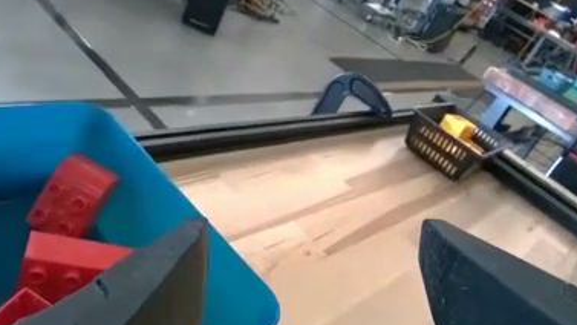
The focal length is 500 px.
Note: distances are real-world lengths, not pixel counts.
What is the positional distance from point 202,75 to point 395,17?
3.48 meters

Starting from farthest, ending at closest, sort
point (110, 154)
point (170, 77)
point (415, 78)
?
point (415, 78) > point (170, 77) > point (110, 154)

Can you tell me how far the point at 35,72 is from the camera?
2152 millimetres

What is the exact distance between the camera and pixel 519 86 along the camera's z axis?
1.68 metres

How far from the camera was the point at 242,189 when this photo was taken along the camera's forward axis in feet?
1.40

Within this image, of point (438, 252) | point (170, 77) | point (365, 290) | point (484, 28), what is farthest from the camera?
point (484, 28)

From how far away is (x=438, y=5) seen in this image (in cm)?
546.1

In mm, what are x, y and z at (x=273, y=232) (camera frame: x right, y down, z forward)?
(-12, 55, 396)

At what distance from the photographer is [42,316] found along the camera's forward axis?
63 millimetres

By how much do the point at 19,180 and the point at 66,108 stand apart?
2.13 inches

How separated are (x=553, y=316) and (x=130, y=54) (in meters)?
2.89

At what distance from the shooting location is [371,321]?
1.179ft

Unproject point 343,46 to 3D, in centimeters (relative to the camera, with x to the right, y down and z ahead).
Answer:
(52.4, -110.7, 475.4)

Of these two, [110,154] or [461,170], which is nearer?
[110,154]

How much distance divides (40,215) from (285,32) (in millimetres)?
4225

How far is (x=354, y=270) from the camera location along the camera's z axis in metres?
0.40

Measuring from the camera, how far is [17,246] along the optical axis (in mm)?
278

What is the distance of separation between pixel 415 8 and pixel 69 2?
4200mm

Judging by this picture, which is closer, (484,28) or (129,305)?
(129,305)

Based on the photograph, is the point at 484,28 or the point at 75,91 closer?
the point at 75,91

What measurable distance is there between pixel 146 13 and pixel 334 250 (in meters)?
3.31

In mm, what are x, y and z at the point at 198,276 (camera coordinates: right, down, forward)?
(-16, 21, 90)

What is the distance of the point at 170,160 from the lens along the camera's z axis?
1.363ft
